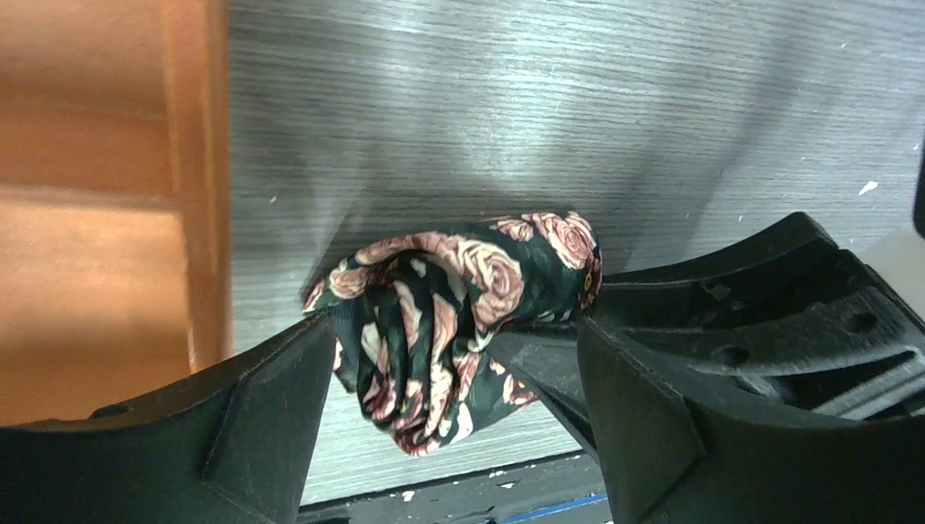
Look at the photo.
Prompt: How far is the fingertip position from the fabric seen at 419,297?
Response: 1.4 cm

